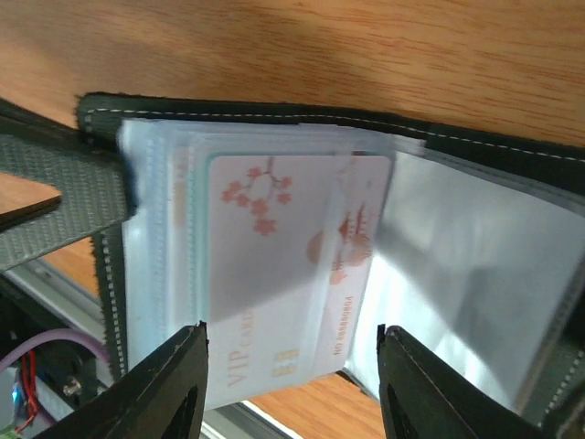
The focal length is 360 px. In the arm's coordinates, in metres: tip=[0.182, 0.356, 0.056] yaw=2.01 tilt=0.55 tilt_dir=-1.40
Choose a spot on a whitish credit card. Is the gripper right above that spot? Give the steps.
Whitish credit card: pixel (283, 274)
Going straight down, the gripper lands at: (342, 290)
Gap right in the picture ≈ -0.012 m
Gap up in the picture ≈ 0.010 m
Picture right, in the arm's axes = (cos(yaw), sin(yaw)) = (cos(2.01), sin(2.01)) = (-0.425, 0.905)
Picture up, in the arm's axes = (-sin(yaw), cos(yaw)) = (-0.905, -0.425)
Move = gap right × picture right + gap up × picture up = -0.012 × (-0.425, 0.905) + 0.010 × (-0.905, -0.425) = (-0.004, -0.015) m
Target = tip + move = (0.182, 0.356) + (-0.004, -0.015) = (0.178, 0.341) m
Length of the move = √((-0.004)² + (-0.015)²) = 0.016 m
Lined up (within 0.02 m)? 0.016 < 0.02, so yes
